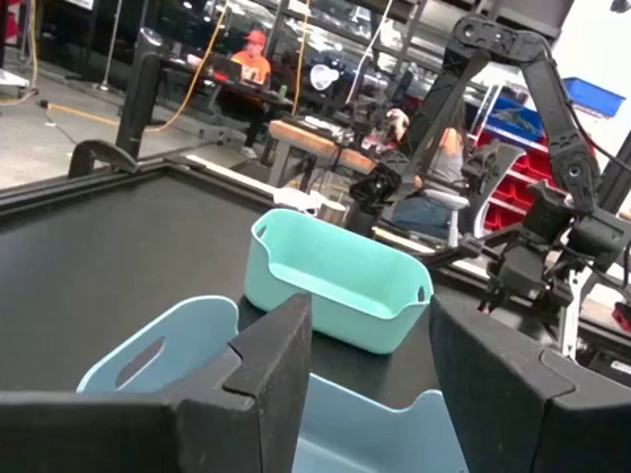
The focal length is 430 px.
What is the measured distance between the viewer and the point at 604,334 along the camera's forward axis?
0.763 metres

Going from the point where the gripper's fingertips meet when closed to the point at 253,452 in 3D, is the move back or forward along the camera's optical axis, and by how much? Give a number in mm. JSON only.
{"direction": "back", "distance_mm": 54}

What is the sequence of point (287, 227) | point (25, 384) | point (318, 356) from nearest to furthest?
point (25, 384) < point (318, 356) < point (287, 227)

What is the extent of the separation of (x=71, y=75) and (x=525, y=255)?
4.810m

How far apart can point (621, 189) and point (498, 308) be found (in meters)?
0.293

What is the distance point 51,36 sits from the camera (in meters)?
4.148

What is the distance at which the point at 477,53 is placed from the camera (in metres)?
0.624

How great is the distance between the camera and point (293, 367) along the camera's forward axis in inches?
3.10

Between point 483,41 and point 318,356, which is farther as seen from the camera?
point 483,41

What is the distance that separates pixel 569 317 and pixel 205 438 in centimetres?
79.3

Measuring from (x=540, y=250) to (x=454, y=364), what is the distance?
57.8cm

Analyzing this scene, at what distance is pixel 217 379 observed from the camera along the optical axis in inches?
2.51

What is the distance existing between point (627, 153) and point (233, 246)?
27.43 inches

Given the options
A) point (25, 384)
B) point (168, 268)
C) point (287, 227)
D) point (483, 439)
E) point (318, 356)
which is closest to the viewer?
point (483, 439)

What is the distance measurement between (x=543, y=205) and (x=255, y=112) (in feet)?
11.226

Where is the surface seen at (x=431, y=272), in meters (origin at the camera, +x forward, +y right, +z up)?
(0.812, 0.224, -0.070)

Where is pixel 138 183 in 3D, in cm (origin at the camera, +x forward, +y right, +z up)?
(72.2, -29.5, 8.9)

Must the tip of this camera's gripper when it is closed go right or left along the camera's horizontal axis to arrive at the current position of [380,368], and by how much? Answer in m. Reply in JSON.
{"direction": "right", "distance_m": 0.054}

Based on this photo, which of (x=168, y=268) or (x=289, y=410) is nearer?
(x=289, y=410)

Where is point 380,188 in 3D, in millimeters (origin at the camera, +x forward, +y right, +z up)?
(746, 115, 84)

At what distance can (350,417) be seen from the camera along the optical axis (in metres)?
0.303

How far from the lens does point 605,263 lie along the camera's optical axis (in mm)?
552

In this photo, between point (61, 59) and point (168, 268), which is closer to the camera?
point (168, 268)

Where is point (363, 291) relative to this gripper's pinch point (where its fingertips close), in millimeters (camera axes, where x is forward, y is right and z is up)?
(481, 52, -56)

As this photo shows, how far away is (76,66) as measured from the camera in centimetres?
419.7

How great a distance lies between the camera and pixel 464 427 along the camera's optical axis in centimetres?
8.4

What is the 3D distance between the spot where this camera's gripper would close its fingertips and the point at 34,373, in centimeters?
29.2
